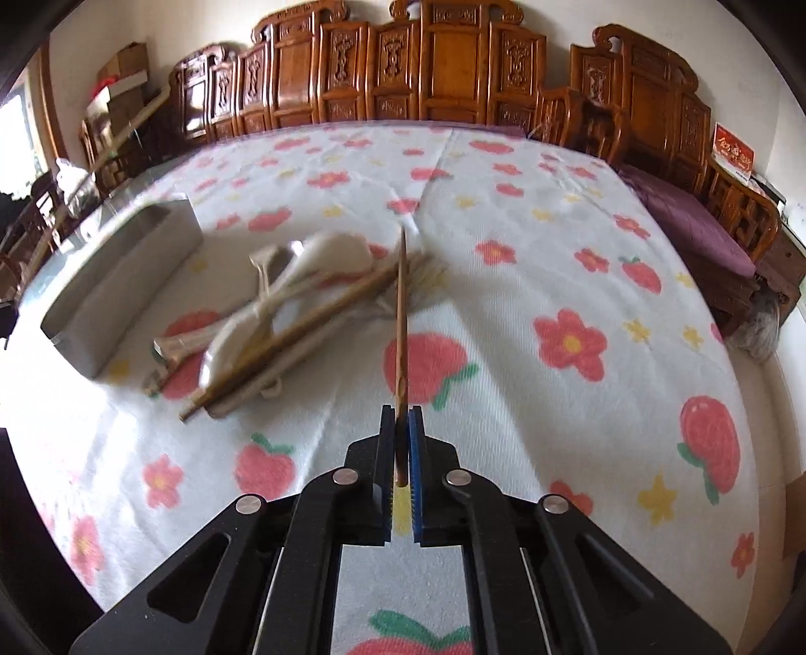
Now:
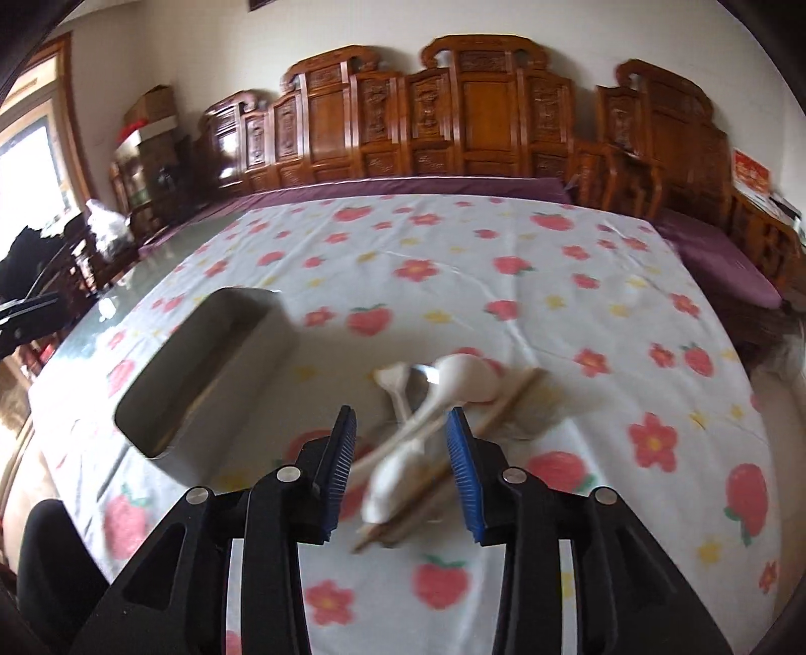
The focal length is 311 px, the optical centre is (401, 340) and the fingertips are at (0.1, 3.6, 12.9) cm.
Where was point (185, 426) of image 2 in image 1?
[84, 308]
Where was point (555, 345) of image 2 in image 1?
[455, 235]
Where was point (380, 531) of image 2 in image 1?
[208, 398]
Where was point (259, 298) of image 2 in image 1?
[172, 206]
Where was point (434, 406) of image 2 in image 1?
[290, 277]
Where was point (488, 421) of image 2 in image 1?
[346, 294]
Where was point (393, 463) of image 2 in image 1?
[231, 324]
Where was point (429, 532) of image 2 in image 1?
[261, 406]
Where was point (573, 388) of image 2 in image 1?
[465, 273]
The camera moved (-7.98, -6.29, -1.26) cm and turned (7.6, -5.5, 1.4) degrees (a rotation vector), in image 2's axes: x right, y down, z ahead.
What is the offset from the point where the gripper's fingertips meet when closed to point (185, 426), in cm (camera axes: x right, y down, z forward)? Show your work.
In image 1: (84, 308)
Lens distortion: too large to triangulate
Depth ≈ 18.5 cm
Right of the camera ≈ -16.2 cm
Down from the camera ≈ 6.4 cm
Offset = (right, down, depth) - fingertips = (-16.2, 6.4, 18.5) - (0.1, 3.6, 12.9) = (-16.3, 2.8, 5.6) cm
Would the fingertips close on that exact spot? no
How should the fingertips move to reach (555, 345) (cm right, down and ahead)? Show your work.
In image 1: (455, 235)
Lens distortion: too large to triangulate
Depth ≈ 27.3 cm
Right of the camera ≈ 14.9 cm
Down from the camera ≈ 0.5 cm
Offset = (right, down, depth) - fingertips = (14.9, 0.5, 27.3) - (0.1, 3.6, 12.9) = (14.8, -3.1, 14.4) cm
Would the fingertips close on that exact spot? no
